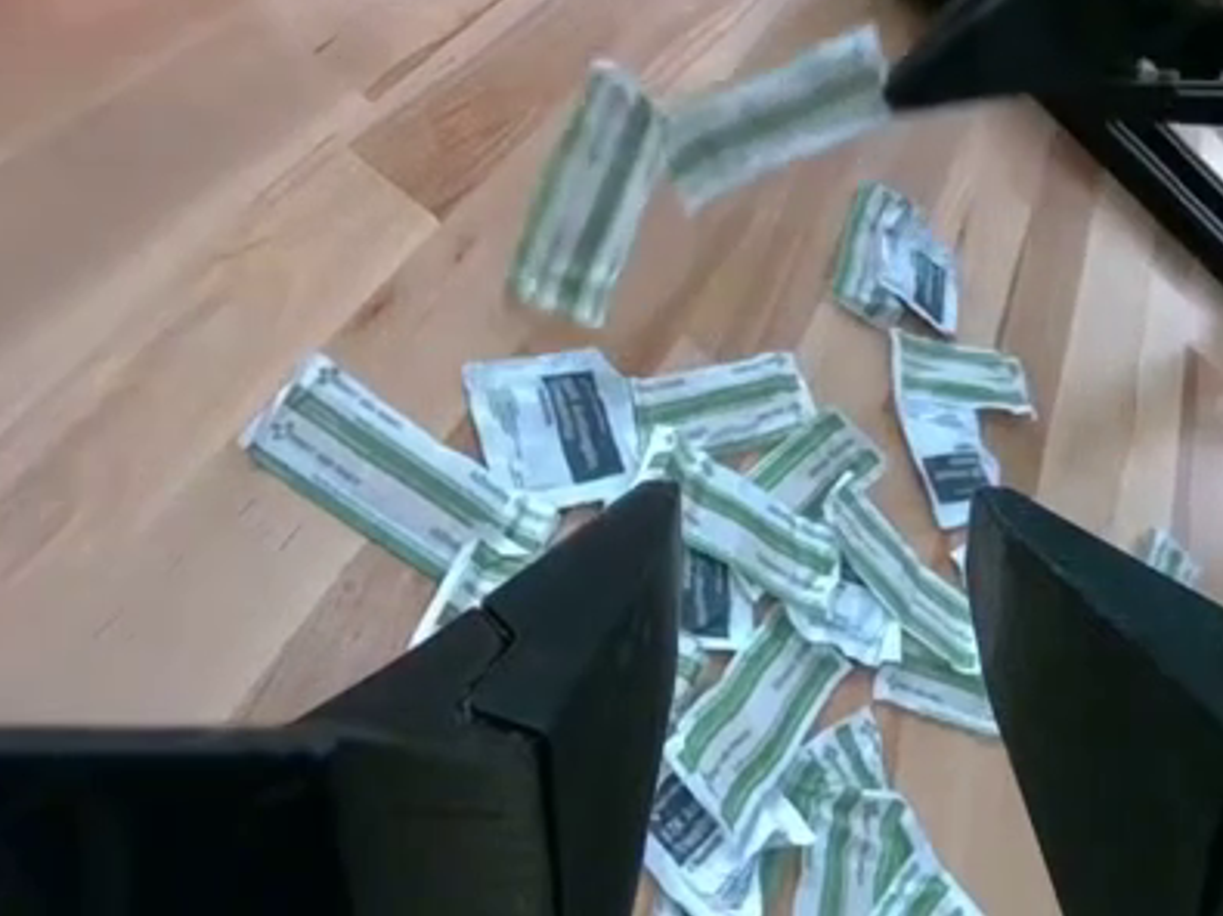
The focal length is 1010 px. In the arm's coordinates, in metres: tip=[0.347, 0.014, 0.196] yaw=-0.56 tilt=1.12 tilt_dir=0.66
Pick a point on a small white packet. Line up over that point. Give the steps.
Small white packet: pixel (552, 400)
Going straight down, the gripper lands at: (311, 866)
Offset right in the image ≈ 0.038 m
Offset up in the image ≈ 0.142 m
Image right, in the arm's axes = (cos(yaw), sin(yaw)) = (cos(-0.56), sin(-0.56)) = (0.847, -0.531)
Image up, in the arm's axes = (-sin(yaw), cos(yaw)) = (0.531, 0.847)
Move = offset right · image right + offset up · image up = 0.038 · (0.847, -0.531) + 0.142 · (0.531, 0.847) = (0.108, 0.100) m
Target = tip + move = (0.347, 0.014) + (0.108, 0.100) = (0.455, 0.114) m
Length of the move = √(0.108² + 0.100²) = 0.147 m
Lined up to begin with (within 0.02 m)? 0.147 ≥ 0.02, so no
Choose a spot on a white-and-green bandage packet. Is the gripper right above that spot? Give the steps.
White-and-green bandage packet: pixel (332, 440)
Going straight down, the gripper lands at: (311, 866)
Offset right in the image ≈ -0.023 m (as if seen from straight overhead; perspective puts the point's pixel right of the landing spot)
Offset up in the image ≈ 0.106 m
Image right, in the arm's axes = (cos(yaw), sin(yaw)) = (cos(-0.56), sin(-0.56)) = (0.847, -0.531)
Image up, in the arm's axes = (-sin(yaw), cos(yaw)) = (0.531, 0.847)
Move = offset right · image right + offset up · image up = -0.023 · (0.847, -0.531) + 0.106 · (0.531, 0.847) = (0.037, 0.102) m
Target = tip + move = (0.347, 0.014) + (0.037, 0.102) = (0.384, 0.116) m
Length of the move = √(0.037² + 0.102²) = 0.109 m
Lined up (within 0.02 m)? 0.109 ≥ 0.02, so no
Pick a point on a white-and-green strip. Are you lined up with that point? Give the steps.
White-and-green strip: pixel (924, 598)
Going straight down, the gripper lands at: (311, 866)
Offset right in the image ≈ 0.196 m
Offset up in the image ≈ 0.113 m
Image right, in the arm's axes = (cos(yaw), sin(yaw)) = (cos(-0.56), sin(-0.56)) = (0.847, -0.531)
Image up, in the arm's axes = (-sin(yaw), cos(yaw)) = (0.531, 0.847)
Move = offset right · image right + offset up · image up = 0.196 · (0.847, -0.531) + 0.113 · (0.531, 0.847) = (0.226, -0.008) m
Target = tip + move = (0.347, 0.014) + (0.226, -0.008) = (0.573, 0.006) m
Length of the move = √(0.226² + (-0.008)²) = 0.226 m
Lined up (within 0.02 m)? 0.226 ≥ 0.02, so no
